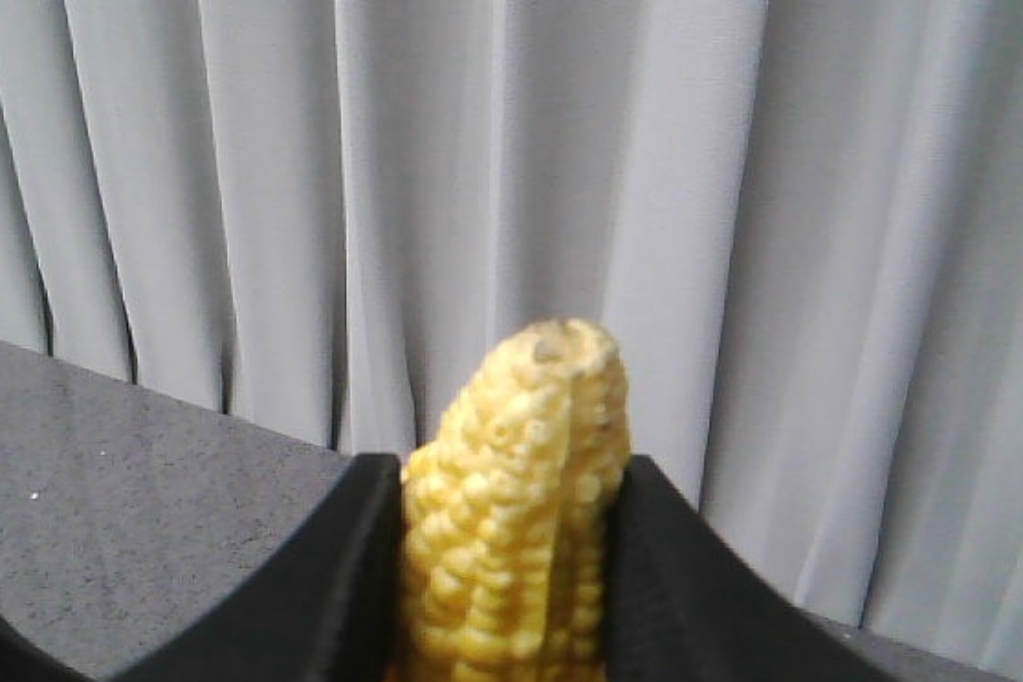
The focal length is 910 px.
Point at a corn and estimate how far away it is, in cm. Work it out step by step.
Position in the image: (495, 675)
Opposite edges: (408, 537), (602, 547)
Size in pixels = √((602 − 408)² + (547 − 537)²) = 194 px
Real size ≈ 2.0 cm
Depth = focal length × real size / size in pixels = 910 × 2.0 / 194 = 9.4 cm
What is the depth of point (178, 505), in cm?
79.3
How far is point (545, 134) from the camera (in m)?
0.649
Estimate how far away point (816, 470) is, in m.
0.648
